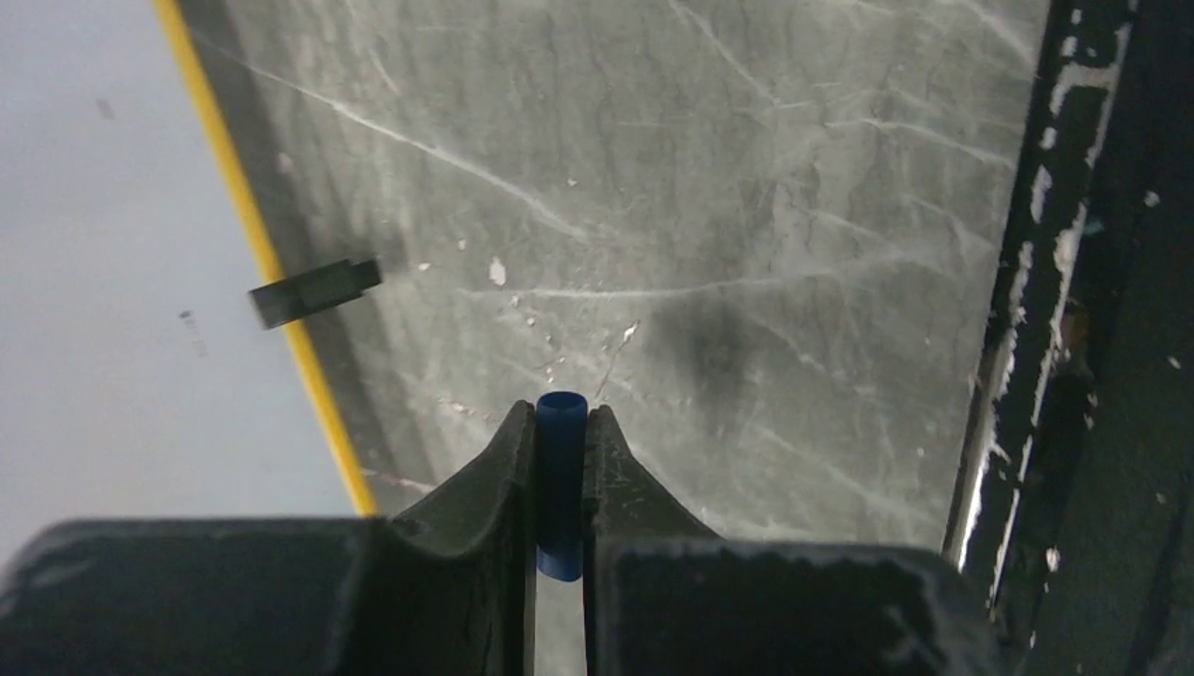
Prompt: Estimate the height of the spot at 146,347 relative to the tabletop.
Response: Roughly 0.057 m.

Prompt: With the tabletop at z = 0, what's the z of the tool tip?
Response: Roughly 0.037 m.

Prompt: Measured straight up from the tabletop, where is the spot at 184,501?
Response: Roughly 0.063 m.

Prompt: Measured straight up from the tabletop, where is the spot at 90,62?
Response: Roughly 0.047 m.

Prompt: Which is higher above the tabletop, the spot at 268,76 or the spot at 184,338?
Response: The spot at 184,338.

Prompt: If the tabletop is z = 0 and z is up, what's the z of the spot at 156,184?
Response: Roughly 0.043 m.

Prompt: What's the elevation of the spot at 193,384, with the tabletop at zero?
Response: Roughly 0.051 m.

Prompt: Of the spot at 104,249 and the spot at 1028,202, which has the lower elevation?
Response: The spot at 1028,202.

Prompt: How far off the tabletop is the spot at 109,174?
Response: Roughly 0.051 m.

